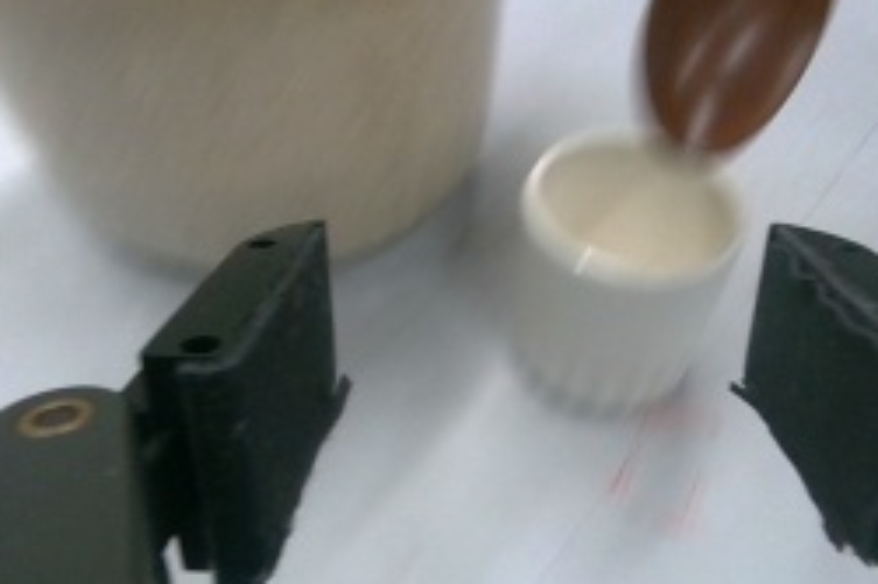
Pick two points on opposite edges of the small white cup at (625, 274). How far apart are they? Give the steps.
True size ≈ 5.8 cm
Edges: (519, 231), (710, 309)
Size in the image = √((710 − 519)² + (309 − 231)²) = 206 px
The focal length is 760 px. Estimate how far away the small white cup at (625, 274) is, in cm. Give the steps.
Distance from the camera = focal length × true size / size in the image = 760 × 5.8 / 206 = 21.4 cm
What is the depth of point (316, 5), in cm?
18.6
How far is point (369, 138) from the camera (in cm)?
22.8
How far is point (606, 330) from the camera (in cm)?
21.5
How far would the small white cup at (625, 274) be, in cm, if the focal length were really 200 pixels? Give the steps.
Distance from the camera = focal length × true size / size in the image = 200 × 5.8 / 206 = 5.6 cm
